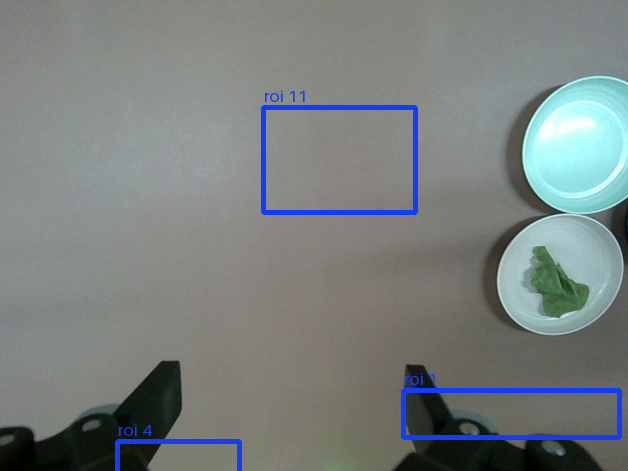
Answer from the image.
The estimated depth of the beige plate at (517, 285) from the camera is 614 mm.
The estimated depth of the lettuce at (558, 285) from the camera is 587 mm.
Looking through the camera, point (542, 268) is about 594 mm away.
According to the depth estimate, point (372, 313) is 631 mm from the camera.
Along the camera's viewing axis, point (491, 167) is 587 mm out.
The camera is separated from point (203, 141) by 578 mm.
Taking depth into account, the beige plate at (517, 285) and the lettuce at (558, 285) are 59 mm apart.
